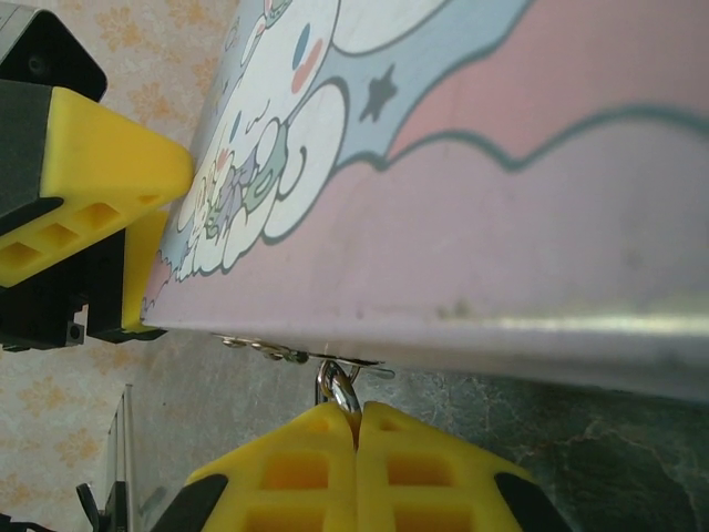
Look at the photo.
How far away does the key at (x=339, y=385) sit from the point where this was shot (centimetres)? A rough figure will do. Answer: about 10 centimeters
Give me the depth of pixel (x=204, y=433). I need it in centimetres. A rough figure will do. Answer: about 28 centimeters
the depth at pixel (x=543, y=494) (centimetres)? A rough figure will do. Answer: about 6 centimeters
